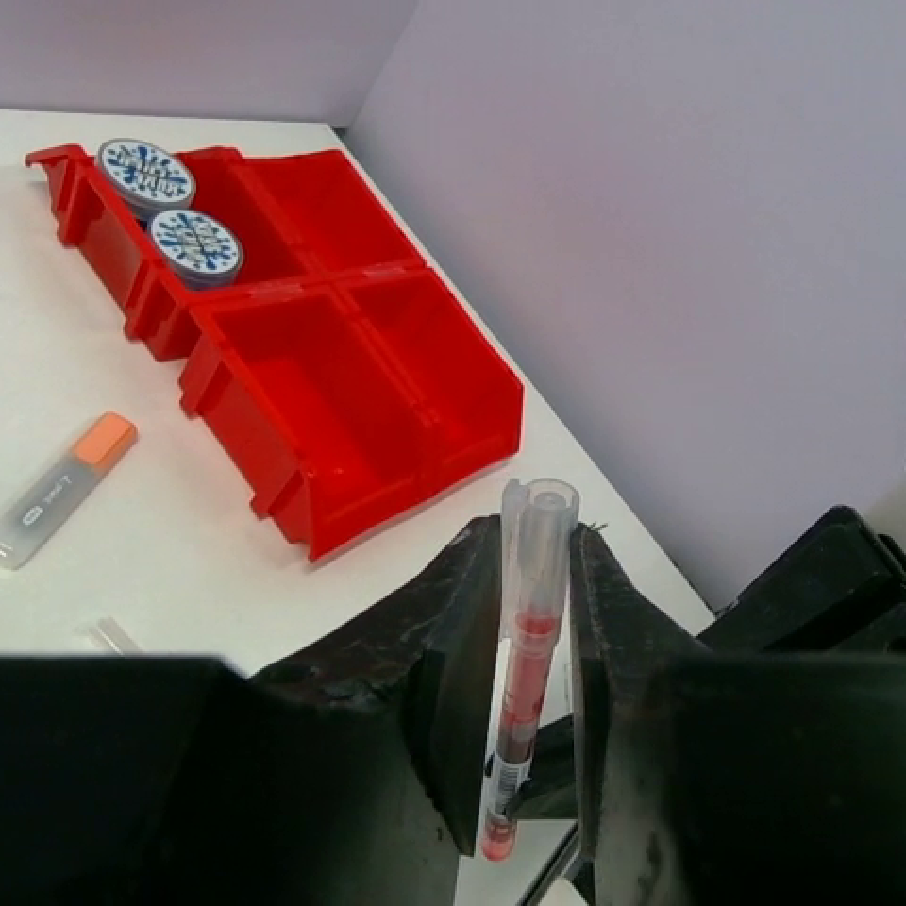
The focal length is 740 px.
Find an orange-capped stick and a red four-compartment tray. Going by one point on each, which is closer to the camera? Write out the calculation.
Orange-capped stick: at (53, 499), depth ≈ 42.3 cm
Red four-compartment tray: at (350, 387), depth ≈ 58.2 cm
Compare the depths: 42.3 < 58.2
Closer to the camera: orange-capped stick
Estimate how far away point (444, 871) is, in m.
0.088
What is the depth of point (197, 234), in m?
0.521
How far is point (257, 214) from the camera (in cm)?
57.0
